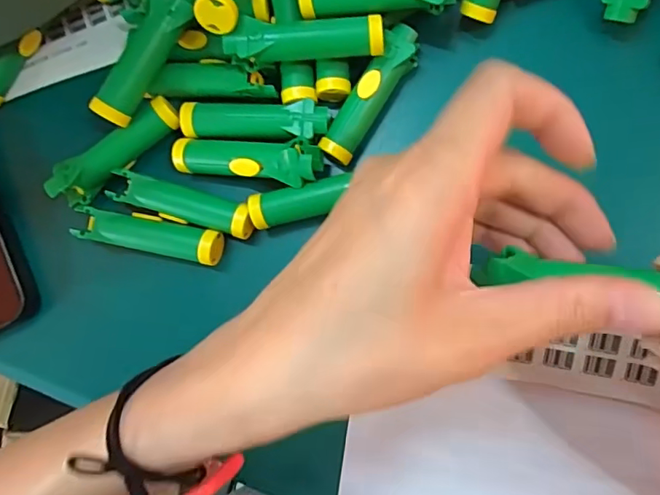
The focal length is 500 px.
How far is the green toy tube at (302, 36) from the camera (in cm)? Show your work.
Edges: (221, 44), (384, 34)
True size ≈ 8.5 cm
Size in pixels = √((384 − 221)² + (44 − 34)²) = 163 px
Depth = focal length × true size / size in pixels = 500 × 8.5 / 163 = 26.1 cm
